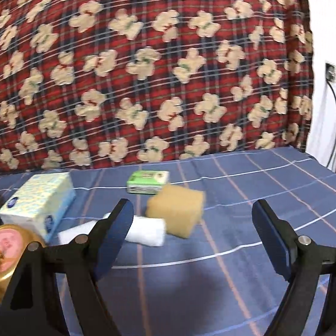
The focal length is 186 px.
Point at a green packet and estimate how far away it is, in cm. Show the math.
Pixel: (147, 182)
Endpoints: (126, 182), (168, 183)
Span in pixels = sqrt((168 - 126)^2 + (183 - 182)^2) = 42 px
True span ≈ 7.5 cm
Distance from the camera = focal length * true span / span in pixels = 186 * 7.5 / 42 = 33.2 cm
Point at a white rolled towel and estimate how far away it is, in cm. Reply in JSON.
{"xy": [149, 230], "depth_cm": 20.0}
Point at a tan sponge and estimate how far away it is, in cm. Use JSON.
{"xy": [179, 209], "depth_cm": 21.9}
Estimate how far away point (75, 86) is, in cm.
32.9
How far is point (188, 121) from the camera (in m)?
0.44
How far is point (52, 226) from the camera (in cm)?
20.1
